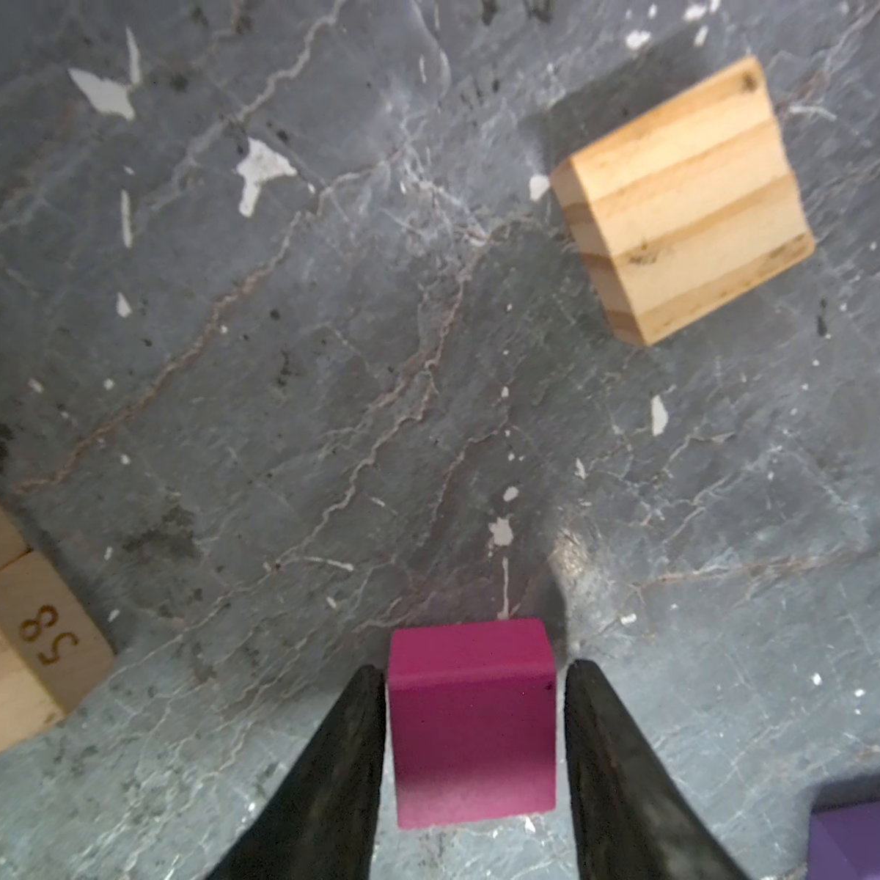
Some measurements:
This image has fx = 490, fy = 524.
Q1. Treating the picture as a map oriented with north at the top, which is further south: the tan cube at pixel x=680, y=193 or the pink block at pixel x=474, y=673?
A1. the pink block

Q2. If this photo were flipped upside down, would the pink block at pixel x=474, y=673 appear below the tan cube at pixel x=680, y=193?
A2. no

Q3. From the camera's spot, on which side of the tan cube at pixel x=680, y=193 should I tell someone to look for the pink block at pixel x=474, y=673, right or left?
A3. left

